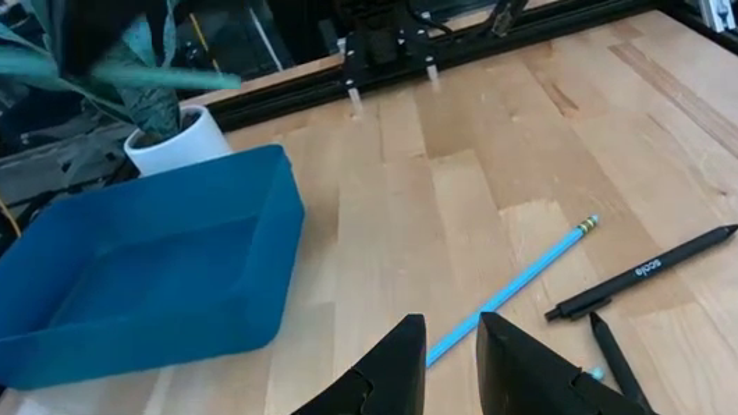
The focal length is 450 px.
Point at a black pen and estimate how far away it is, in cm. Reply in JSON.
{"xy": [595, 298], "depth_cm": 28.5}
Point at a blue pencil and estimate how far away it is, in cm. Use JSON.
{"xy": [453, 339], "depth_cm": 29.4}
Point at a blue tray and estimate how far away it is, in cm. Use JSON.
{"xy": [137, 284], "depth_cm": 42.4}
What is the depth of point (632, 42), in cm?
52.6
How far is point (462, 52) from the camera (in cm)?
58.8
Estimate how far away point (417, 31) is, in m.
0.599
